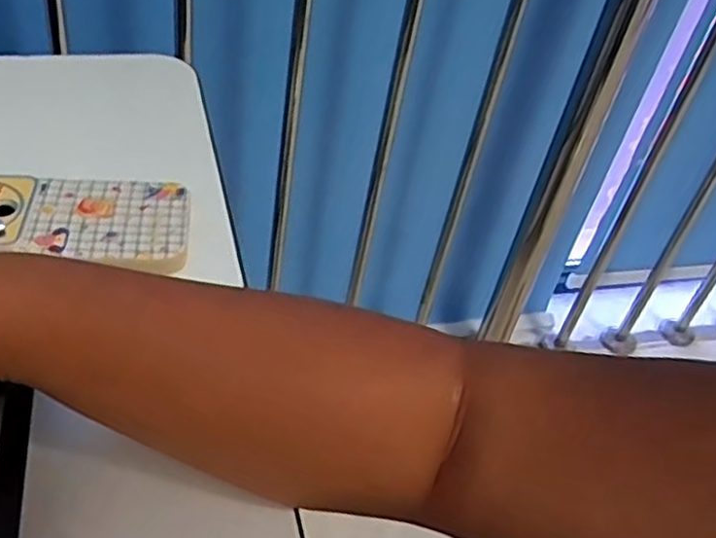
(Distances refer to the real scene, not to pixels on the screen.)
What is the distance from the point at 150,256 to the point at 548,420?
22.8 cm

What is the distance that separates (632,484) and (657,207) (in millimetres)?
1081

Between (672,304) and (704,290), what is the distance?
0.066m

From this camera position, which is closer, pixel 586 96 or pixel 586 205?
pixel 586 96

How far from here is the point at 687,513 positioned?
24.7 centimetres

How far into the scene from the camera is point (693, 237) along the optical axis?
134.0 centimetres

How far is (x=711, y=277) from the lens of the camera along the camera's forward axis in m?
1.429

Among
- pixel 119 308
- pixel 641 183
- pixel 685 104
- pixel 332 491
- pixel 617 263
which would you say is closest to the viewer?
pixel 119 308

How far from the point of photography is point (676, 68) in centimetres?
104.8

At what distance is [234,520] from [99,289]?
0.116 metres

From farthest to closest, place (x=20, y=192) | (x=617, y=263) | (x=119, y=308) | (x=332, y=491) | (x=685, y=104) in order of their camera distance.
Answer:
(x=617, y=263)
(x=685, y=104)
(x=20, y=192)
(x=332, y=491)
(x=119, y=308)

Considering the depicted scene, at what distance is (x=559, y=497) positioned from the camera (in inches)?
10.75

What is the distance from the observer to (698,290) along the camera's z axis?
1.431 m

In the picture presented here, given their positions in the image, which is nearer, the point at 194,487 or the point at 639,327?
the point at 194,487

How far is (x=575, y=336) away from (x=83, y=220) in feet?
3.808

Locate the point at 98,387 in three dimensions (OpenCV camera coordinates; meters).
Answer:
(-0.098, 0.045, 0.258)

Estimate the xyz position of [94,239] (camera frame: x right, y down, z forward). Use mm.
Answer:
(-153, -17, 393)

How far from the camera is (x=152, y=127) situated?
61.2 centimetres

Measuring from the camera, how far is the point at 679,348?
1.410 metres

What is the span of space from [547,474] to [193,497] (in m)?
0.145

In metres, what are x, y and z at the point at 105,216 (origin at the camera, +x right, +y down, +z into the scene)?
(-0.152, -0.032, 0.409)

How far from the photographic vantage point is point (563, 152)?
3.858ft

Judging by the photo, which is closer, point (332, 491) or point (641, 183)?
point (332, 491)
